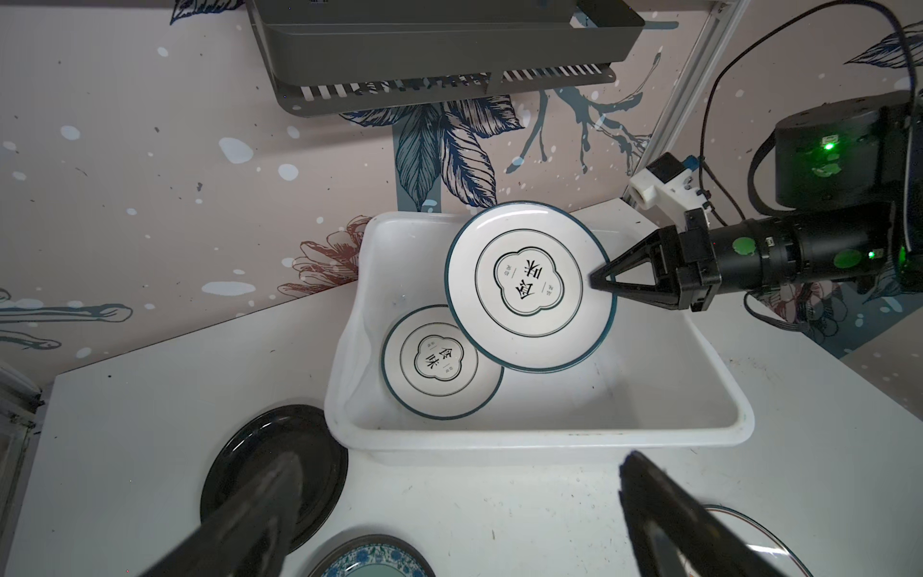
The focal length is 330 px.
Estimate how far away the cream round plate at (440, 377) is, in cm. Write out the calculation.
True size ≈ 17.1 cm
Edges: (395, 324), (474, 411)
Size in the image = √((474 − 395)² + (411 − 324)²) = 118 px
Depth = focal length × true size / size in the image = 330 × 17.1 / 118 = 47.8 cm
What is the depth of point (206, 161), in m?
0.39
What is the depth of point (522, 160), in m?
0.64
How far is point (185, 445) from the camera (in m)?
0.39
